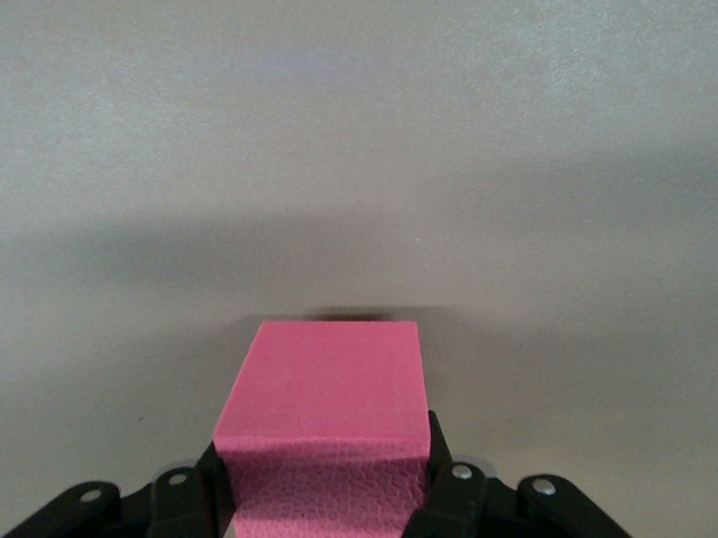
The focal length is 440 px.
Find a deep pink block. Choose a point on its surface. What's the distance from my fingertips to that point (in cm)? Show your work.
Where the fingertips would meet: at (332, 428), depth ≈ 16.4 cm
Deep pink block: at (322, 439), depth ≈ 11.4 cm
Ahead = object depth − fingertip depth = 11.4 − 16.4 = -5.0 cm
Right of the fingertips ≈ 0.1 cm
Down from the fingertips ≈ -1.5 cm
Distance = √(ahead² + right² + down²) = √((-5.0)² + 0.1² + (-1.5)²) = 5.2 cm
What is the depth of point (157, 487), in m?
0.109
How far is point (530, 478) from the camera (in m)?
0.110
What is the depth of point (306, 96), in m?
0.172
